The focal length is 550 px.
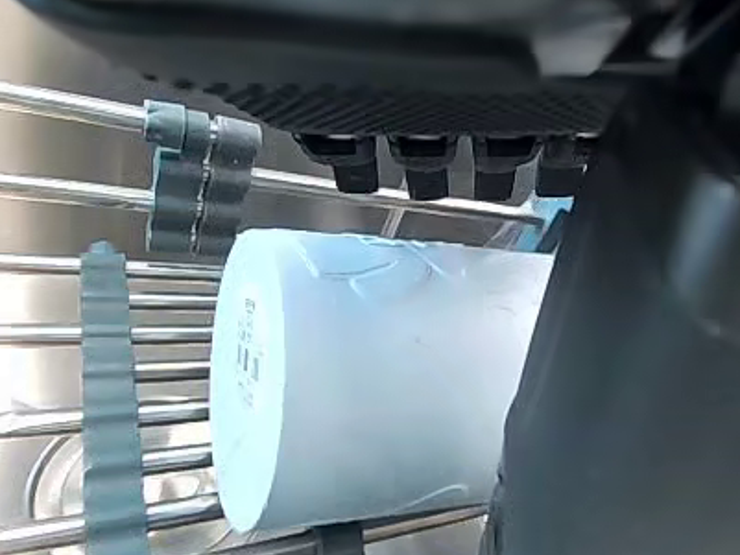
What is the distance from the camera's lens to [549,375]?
0.200ft

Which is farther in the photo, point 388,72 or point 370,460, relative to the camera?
point 370,460

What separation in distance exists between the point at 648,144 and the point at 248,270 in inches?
3.82

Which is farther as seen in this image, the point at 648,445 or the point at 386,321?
the point at 386,321

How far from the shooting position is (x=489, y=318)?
11.7 cm

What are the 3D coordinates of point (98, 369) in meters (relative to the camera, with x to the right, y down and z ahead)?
(-0.069, 0.024, 0.154)

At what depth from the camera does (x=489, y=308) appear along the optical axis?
0.12m

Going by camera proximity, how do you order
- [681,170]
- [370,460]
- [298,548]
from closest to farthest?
[681,170], [370,460], [298,548]

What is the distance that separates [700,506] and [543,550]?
22 millimetres

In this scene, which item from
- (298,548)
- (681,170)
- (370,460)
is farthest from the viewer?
(298,548)

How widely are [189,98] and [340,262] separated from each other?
0.22 metres

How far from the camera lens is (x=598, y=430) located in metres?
0.05

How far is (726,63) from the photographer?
0.142 feet

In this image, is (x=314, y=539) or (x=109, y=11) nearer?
(x=109, y=11)

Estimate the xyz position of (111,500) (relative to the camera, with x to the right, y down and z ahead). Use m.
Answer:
(-0.055, 0.048, 0.127)

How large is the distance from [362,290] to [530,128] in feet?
0.18

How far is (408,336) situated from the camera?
0.366ft

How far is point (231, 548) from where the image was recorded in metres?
0.13

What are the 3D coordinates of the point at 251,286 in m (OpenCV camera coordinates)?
(-0.025, 0.002, 0.126)

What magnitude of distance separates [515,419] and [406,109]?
0.04 m

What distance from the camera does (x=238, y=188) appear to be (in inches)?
8.58

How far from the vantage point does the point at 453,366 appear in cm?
11.2
